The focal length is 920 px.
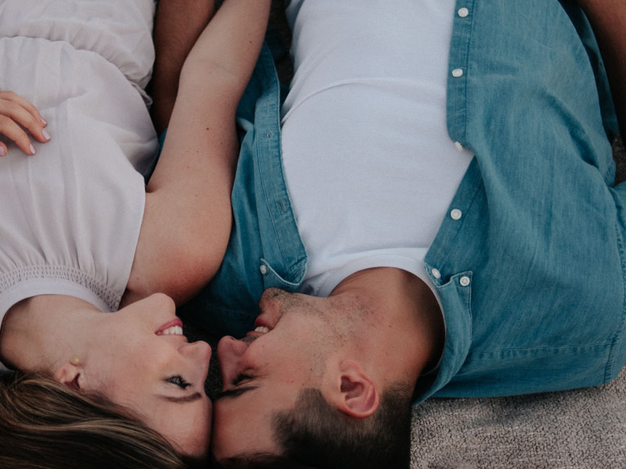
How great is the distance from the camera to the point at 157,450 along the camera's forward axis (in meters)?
2.25

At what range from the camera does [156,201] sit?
2524 millimetres

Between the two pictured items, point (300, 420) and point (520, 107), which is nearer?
point (300, 420)

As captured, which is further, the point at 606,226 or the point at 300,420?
the point at 606,226

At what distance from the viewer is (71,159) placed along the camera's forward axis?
2.45 m

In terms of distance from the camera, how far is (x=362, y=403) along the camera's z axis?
7.70ft

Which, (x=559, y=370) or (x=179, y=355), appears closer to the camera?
(x=179, y=355)

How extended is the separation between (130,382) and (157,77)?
1173mm

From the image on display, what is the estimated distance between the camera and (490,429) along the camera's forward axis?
9.56 feet

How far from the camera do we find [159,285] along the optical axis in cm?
254

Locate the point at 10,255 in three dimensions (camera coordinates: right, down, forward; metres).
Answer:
(-0.82, 0.06, 2.42)

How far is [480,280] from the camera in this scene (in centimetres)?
261

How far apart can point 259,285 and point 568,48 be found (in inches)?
47.2

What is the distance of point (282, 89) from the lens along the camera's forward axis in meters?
3.32

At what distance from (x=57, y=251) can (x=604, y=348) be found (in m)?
1.59

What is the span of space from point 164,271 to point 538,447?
1.28m

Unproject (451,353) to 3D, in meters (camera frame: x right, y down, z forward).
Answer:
(0.37, 0.33, 2.56)

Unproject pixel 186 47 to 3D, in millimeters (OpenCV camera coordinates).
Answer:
(-428, -627, 3066)

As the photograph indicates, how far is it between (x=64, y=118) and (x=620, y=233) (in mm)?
1597

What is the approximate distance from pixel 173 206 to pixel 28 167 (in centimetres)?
41

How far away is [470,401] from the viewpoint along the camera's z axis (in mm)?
2965
